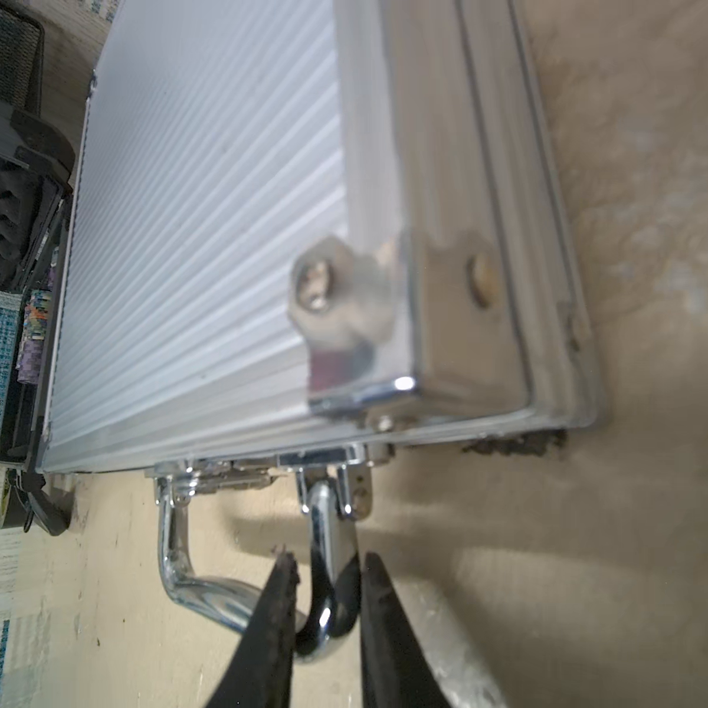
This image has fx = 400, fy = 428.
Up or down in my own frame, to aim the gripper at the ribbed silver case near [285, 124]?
Move up.
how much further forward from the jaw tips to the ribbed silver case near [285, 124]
Something like 0.016 metres.
